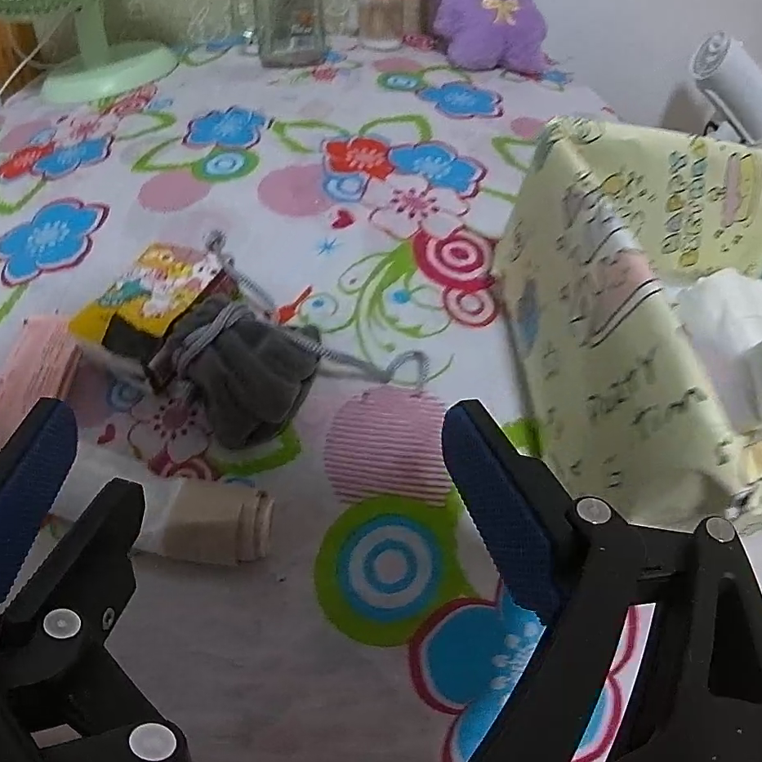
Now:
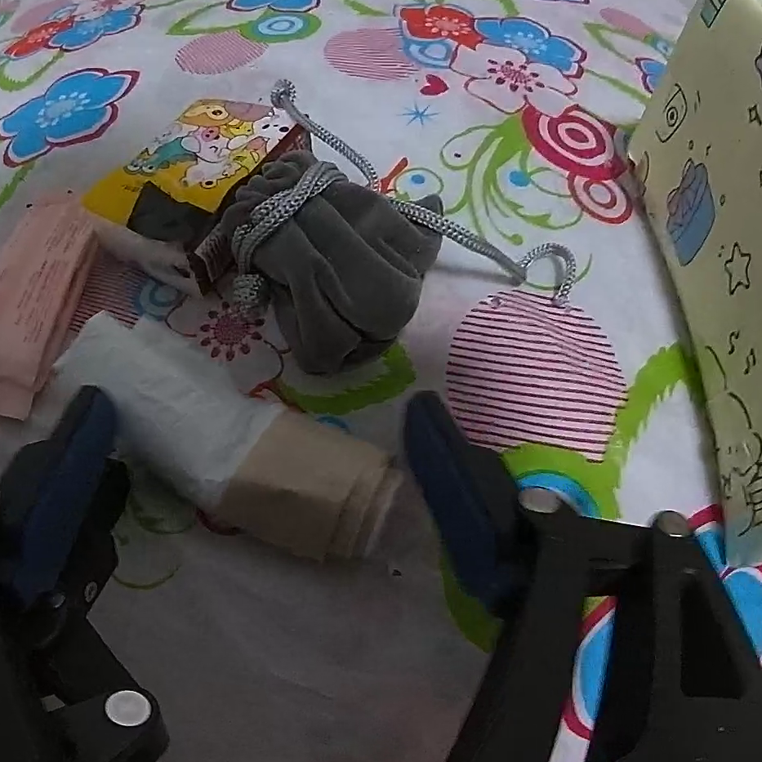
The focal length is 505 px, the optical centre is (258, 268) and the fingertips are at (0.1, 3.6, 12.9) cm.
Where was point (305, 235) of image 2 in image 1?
[219, 356]
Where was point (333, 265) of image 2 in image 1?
[237, 377]
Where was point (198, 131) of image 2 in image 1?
[151, 272]
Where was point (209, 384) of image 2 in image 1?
[156, 456]
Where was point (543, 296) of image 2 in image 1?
[406, 389]
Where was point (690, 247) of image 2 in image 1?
[528, 344]
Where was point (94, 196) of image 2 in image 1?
[76, 322]
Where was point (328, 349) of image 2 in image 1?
[235, 431]
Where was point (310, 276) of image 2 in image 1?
[222, 384]
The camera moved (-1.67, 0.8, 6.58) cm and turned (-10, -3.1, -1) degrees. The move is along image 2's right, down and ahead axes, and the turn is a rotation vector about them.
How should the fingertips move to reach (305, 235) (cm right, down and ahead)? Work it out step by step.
In image 1: (219, 356)
Lens distortion: small
Corrected for the turn = (219, 356) rotated by (10, 3.1, 1) degrees = (246, 266)
Shift in x = 246 − 305 = -59 px
Pixels from centre = 246 − 258 = -12 px
Depth = (focal length × move right − pixels from centre × move ahead) / shift = (505 × (-1.67) − (-12) × 6.58) / (-59) = (-843.35 − (-78.96)) / (-59) = -764.39 / (-59) = 13.0 cm
Right of the camera = (x − centre x) × depth / focal length = (305 − 258) × 13.0 / 505 = 1.2 cm
Down from the camera = (y − centre y) × depth / focal length = (235 − 268) × 13.0 / 505 = -0.8 cm
Offset = (right, down, depth) − fingertips = (1.2, -0.8, 13.0) − (0.1, 3.6, 12.9) = (1.1, -4.4, 0.1) cm
Between the fingers? no
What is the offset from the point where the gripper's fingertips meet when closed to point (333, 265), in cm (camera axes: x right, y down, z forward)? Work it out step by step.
In image 1: (237, 377)
Lens distortion: small
Corrected for the turn = (237, 377) rotated by (10, 3.1, 1) degrees = (263, 287)
Shift in x = 263 − 333 = -70 px
Pixels from centre = 263 − 258 = 5 px
Depth = (focal length × move right − pixels from centre × move ahead) / shift = (505 × (-1.67) − 5 × 6.58) / (-70) = (-843.35 − 32.9) / (-70) = -876.25 / (-70) = 12.5 cm
Right of the camera = (x − centre x) × depth / focal length = (333 − 258) × 12.5 / 505 = 1.9 cm
Down from the camera = (y − centre y) × depth / focal length = (265 − 268) × 12.5 / 505 = -0.1 cm
Offset = (right, down, depth) − fingertips = (1.9, -0.1, 12.5) − (0.1, 3.6, 12.9) = (1.8, -3.7, -0.4) cm
Between the fingers? no
